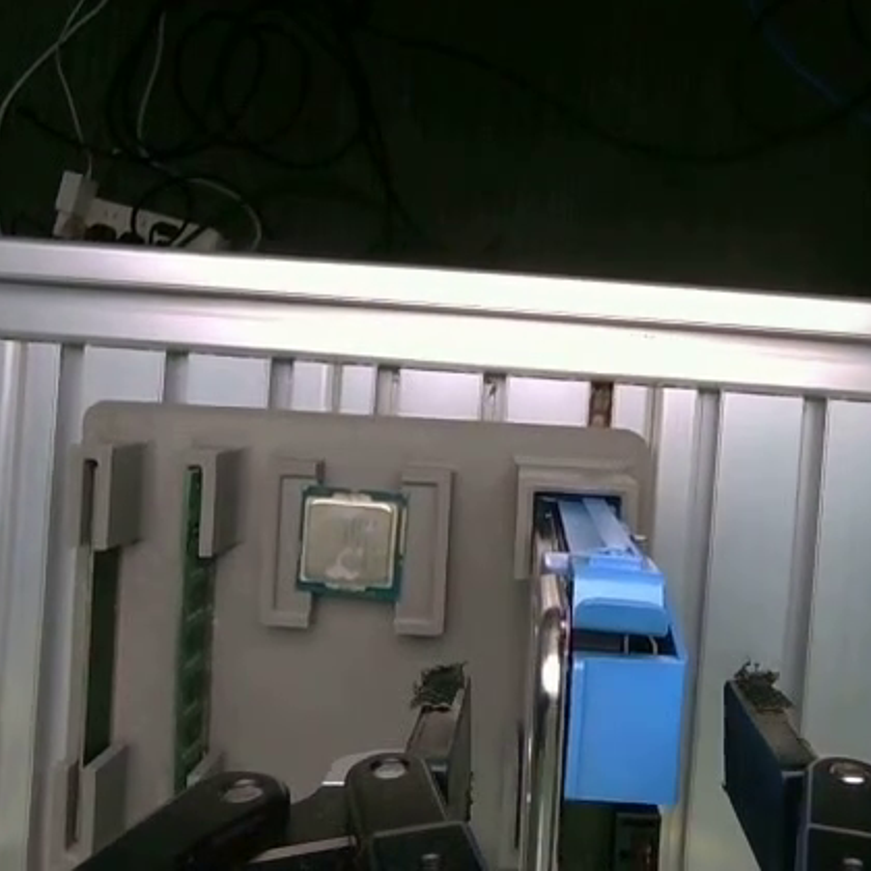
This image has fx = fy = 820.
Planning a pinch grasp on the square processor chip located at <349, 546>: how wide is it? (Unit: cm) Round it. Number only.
4

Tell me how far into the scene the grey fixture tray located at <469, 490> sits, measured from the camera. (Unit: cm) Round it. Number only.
30

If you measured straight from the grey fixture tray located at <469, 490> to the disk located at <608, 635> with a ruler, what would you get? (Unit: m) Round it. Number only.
0.15

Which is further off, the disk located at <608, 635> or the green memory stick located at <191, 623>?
green memory stick

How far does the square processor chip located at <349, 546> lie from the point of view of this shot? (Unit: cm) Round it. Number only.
28

